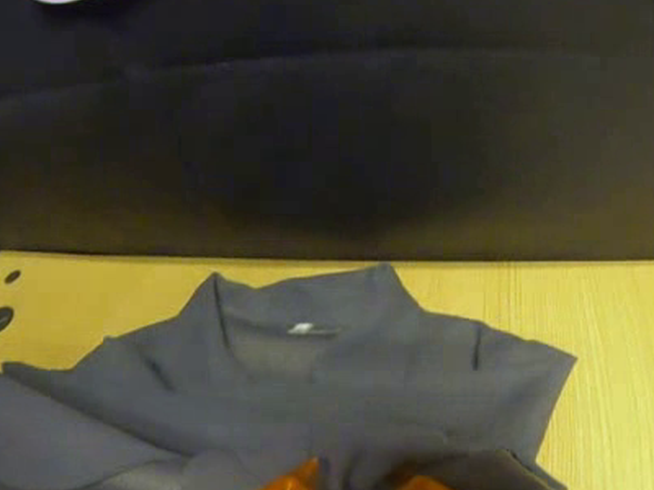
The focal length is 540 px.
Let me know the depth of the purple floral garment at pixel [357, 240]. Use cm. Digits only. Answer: not in view
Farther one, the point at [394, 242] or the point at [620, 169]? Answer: point at [394, 242]
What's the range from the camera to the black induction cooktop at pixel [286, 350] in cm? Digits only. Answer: black induction cooktop not visible
